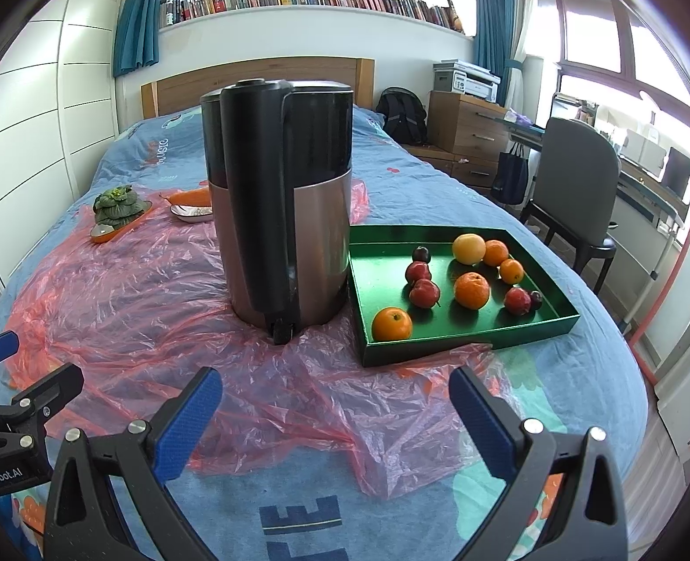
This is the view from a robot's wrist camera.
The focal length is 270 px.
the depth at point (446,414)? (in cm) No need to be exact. Approximately 19 centimeters.
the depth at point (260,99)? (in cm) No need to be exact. Approximately 10 centimeters.
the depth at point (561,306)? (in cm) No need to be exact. Approximately 29 centimeters.
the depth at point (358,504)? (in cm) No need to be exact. Approximately 14 centimeters.
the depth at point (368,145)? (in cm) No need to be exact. Approximately 107 centimeters.
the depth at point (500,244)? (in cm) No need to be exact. Approximately 36 centimeters.
